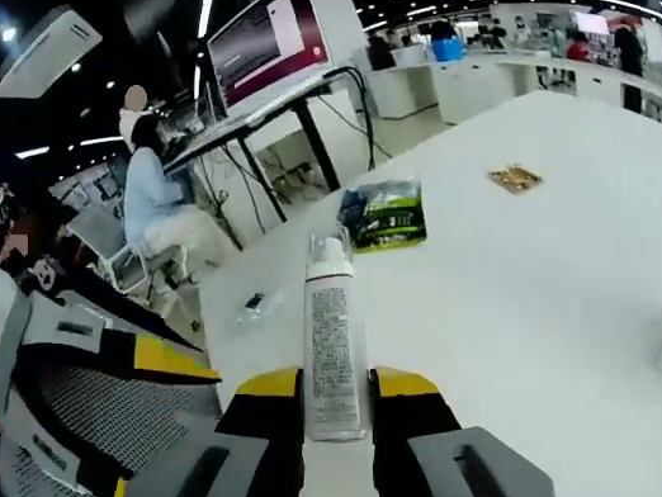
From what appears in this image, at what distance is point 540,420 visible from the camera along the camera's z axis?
103 millimetres

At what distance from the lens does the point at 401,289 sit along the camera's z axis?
23.8 cm

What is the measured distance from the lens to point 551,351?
133 millimetres

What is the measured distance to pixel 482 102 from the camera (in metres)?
2.049

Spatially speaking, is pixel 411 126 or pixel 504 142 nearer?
pixel 504 142

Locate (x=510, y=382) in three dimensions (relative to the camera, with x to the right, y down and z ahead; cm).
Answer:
(12.1, 9.0, 13.4)

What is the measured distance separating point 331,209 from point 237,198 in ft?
4.560

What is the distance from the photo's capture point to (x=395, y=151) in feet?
8.124

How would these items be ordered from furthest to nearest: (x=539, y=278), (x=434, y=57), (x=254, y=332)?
(x=434, y=57), (x=254, y=332), (x=539, y=278)

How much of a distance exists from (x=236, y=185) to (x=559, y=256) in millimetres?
1667

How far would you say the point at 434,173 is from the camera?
14.87 inches

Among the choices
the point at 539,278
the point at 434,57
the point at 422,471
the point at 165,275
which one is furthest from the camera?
the point at 434,57

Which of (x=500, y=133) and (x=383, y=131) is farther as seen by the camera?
(x=383, y=131)

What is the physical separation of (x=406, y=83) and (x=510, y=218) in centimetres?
364.3

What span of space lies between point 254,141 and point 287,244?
145.3cm

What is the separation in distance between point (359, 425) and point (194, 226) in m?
1.546

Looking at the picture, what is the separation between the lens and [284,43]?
42.7 cm

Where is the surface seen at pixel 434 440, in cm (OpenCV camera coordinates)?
(3.0, 5.7, 6.1)

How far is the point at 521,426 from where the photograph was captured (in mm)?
107

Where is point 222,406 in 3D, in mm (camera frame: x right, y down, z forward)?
(-101, 145, 202)

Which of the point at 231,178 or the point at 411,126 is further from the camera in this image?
the point at 411,126

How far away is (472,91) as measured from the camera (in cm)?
205.8

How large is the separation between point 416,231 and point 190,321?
171.8 centimetres
